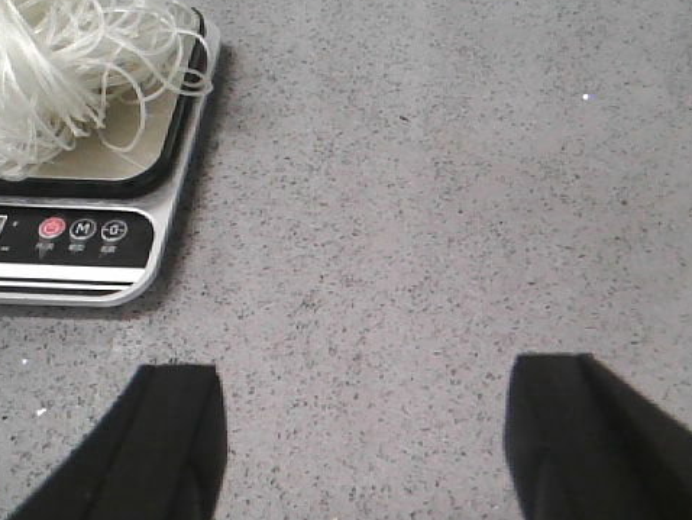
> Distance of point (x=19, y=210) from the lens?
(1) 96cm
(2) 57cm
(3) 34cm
(3) 34cm
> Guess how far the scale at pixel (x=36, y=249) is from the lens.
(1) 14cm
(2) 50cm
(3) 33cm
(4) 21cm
(3) 33cm
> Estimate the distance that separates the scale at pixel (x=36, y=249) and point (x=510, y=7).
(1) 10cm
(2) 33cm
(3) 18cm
(2) 33cm
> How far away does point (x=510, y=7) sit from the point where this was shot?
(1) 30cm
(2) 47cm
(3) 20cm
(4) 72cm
(2) 47cm
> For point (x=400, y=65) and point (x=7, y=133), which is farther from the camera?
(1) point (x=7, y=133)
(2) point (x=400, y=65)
(2) point (x=400, y=65)
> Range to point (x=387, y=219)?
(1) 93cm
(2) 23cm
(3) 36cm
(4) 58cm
(3) 36cm
